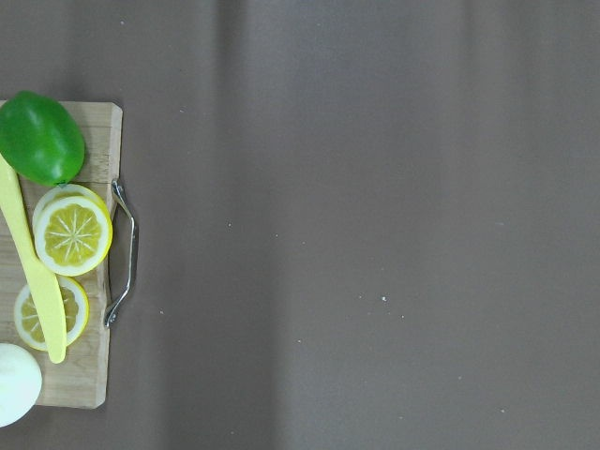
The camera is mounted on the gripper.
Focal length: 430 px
<question>Using depth, how far is the surface at (576,200) from the surface at (398,90)?</question>
<answer>16.6 centimetres</answer>
<question>Using depth, how far is the surface at (442,412) from the surface at (364,255)?</question>
<answer>13.5 centimetres</answer>
<question>Using depth, how far is the surface at (324,385) from the surface at (123,168)?</question>
<answer>24.0 centimetres</answer>
<question>Find out if the surface at (450,424) is farther than 20 centimetres from the camera</question>
<answer>yes</answer>
<question>Camera distance of the surface at (324,385)?</question>
<answer>34.1 centimetres</answer>
<question>I want to know how far the surface at (398,90) is from the camera.</question>
<answer>35.4 centimetres</answer>
<question>Estimate the camera's range to the surface at (576,200).</question>
<answer>34.4 centimetres</answer>
<question>Guess how far the surface at (364,255) is from the lens.</question>
<answer>34.6 centimetres</answer>
